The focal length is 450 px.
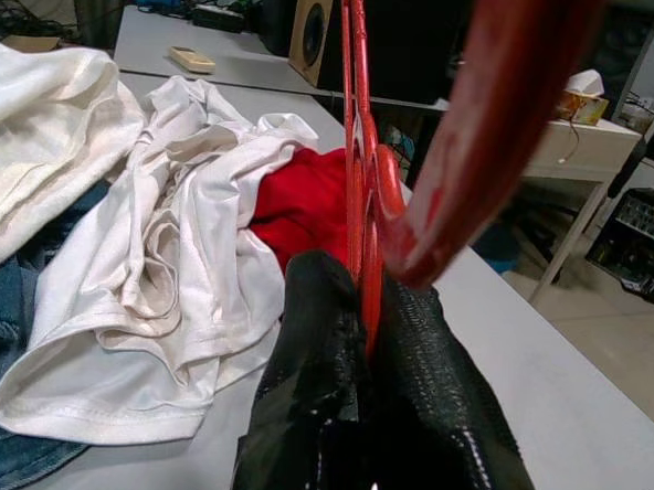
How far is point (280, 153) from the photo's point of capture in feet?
0.95

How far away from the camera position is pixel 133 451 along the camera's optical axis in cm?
19.2

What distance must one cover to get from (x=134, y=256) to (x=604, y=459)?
27.9cm

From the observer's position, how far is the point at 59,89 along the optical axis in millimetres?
338

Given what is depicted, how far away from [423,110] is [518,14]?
3.049 feet

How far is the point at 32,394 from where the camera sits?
183mm

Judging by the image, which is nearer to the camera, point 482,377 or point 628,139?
point 482,377

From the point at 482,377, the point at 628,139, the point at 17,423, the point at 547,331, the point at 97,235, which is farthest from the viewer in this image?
the point at 628,139

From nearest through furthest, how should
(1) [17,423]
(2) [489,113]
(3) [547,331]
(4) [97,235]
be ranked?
(2) [489,113]
(1) [17,423]
(4) [97,235]
(3) [547,331]

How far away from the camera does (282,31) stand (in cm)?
102.8

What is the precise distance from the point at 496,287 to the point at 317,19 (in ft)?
2.27

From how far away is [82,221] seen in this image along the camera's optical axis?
282mm

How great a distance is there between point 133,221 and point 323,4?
2.420 feet

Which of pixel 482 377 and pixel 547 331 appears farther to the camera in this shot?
pixel 547 331

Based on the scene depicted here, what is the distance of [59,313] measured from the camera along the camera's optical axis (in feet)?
0.70

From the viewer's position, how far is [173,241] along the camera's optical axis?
250 millimetres

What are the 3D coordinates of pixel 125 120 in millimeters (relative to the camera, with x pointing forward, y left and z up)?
(376, 172, 107)

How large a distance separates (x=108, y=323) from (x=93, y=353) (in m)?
0.01

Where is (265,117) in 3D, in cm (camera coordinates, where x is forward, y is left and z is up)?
(37.6, 5.2, 10.9)

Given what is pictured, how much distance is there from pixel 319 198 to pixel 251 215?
0.143 ft

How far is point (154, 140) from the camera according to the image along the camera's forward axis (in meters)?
0.34

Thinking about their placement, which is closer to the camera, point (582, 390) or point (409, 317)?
point (409, 317)

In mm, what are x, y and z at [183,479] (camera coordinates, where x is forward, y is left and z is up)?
(187, 60, -98)
